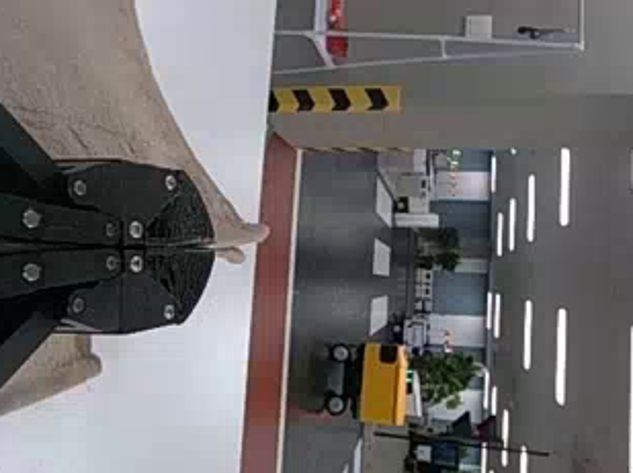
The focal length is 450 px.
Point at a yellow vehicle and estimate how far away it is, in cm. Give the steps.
Location: (375, 363)
Edges: (365, 345), (365, 422)
Size in the image = 422 − 345 = 77 px
Actual size ≈ 70.4 cm
Distance = focal length × actual size / size in the image = 450 × 70.4 / 77 = 411.4 cm
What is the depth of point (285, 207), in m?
3.194
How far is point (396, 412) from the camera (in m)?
4.056
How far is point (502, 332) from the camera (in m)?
11.173
